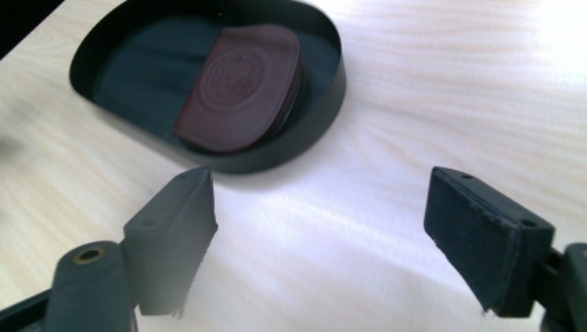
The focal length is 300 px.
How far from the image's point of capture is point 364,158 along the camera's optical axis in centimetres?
19.9

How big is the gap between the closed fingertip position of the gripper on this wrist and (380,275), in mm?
86

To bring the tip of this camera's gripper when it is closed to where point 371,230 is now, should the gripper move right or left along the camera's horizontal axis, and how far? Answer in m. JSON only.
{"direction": "right", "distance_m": 0.038}

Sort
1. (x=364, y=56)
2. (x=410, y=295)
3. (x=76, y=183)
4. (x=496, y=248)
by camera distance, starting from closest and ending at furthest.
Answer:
(x=496, y=248)
(x=410, y=295)
(x=364, y=56)
(x=76, y=183)

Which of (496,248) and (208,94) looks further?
(208,94)

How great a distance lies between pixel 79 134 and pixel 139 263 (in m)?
0.292

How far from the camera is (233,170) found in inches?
8.36

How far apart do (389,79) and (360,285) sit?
0.146m

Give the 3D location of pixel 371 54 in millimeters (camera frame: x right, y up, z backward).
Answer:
(62, 88, -237)

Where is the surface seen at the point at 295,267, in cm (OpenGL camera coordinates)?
(0.2, -6.1, -18.0)

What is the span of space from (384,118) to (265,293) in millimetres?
139

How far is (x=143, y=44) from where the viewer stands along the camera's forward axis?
33.2cm

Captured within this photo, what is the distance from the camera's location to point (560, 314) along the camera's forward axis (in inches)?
2.40

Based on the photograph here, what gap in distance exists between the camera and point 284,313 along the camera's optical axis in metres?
0.170

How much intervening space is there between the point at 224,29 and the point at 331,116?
4.66 inches

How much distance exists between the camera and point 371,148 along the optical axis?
201 millimetres

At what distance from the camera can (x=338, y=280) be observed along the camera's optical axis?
17.1cm

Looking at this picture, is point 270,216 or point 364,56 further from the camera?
point 364,56

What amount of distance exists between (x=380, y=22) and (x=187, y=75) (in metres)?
0.180

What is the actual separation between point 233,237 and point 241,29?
0.161 metres

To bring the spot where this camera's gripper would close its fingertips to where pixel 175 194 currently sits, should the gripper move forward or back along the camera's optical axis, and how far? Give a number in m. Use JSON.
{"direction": "back", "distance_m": 0.032}

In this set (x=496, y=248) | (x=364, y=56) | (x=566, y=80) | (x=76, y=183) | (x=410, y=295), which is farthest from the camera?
(x=76, y=183)

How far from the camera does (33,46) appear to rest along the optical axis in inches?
16.13

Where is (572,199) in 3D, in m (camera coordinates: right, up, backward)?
(0.146, -0.018, -0.156)

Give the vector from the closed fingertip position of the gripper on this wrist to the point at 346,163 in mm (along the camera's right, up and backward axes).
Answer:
(27, 8, -89)

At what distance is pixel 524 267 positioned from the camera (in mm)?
66
